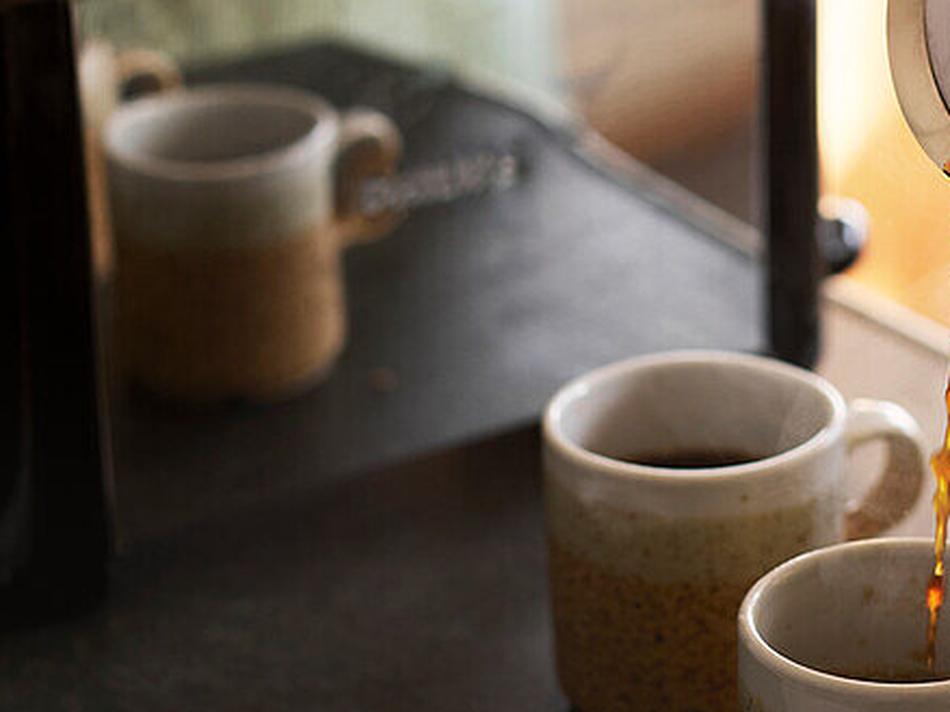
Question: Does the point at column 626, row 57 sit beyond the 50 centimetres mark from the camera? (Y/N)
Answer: Y

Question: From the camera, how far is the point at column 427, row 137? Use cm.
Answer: It's 97.3 centimetres away.

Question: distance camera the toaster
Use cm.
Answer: The toaster sits about 92.8 centimetres away.

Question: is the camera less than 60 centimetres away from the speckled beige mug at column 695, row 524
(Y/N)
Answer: N

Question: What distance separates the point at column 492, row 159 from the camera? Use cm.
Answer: 98.7 centimetres or so.

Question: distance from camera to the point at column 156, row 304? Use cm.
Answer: Approximately 95.5 centimetres.

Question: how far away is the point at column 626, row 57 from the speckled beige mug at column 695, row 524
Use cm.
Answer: Around 17.2 centimetres, point to point.

